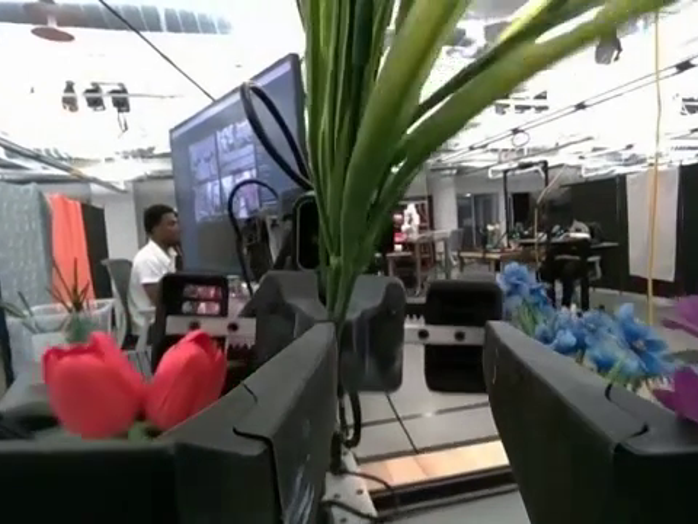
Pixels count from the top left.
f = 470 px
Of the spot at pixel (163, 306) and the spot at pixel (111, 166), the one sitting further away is the spot at pixel (111, 166).
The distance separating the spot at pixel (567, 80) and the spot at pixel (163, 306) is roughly 5.64 m.
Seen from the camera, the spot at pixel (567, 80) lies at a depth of 4.93 m.
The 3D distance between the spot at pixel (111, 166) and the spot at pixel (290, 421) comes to 5.47 m.
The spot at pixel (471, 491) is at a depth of 0.60 m.
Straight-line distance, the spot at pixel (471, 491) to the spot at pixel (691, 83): 5.68 m.
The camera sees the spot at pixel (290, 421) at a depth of 0.06 m.
